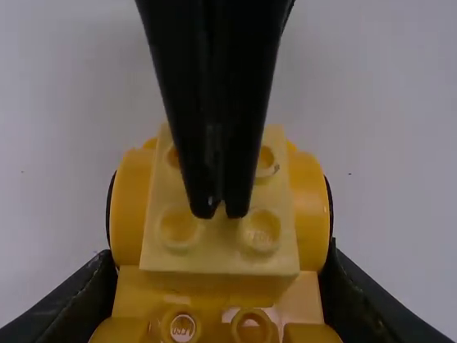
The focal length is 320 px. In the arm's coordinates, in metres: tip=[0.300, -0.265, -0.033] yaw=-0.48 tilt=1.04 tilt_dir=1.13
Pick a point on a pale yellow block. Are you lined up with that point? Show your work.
Pale yellow block: pixel (218, 237)
Going straight down, the gripper lands at: (210, 270)
Gap right in the image ~ 0.004 m
Gap up in the image ~ 0.000 m
Image right, in the arm's axes = (cos(yaw), sin(yaw)) = (cos(-0.48), sin(-0.48)) = (0.887, -0.462)
Image up, in the arm's axes = (-sin(yaw), cos(yaw)) = (0.462, 0.887)
Move = gap right * image right + gap up * image up = 0.004 * (0.887, -0.462) + 0.000 * (0.462, 0.887) = (0.004, -0.002) m
Goal = tip + move = (0.300, -0.265) + (0.004, -0.002) = (0.304, -0.267) m
Distance to move = sqrt(0.004**2 + (-0.002)**2) = 0.004 m
Lined up (within 0.02 m)? 0.004 < 0.02, so yes
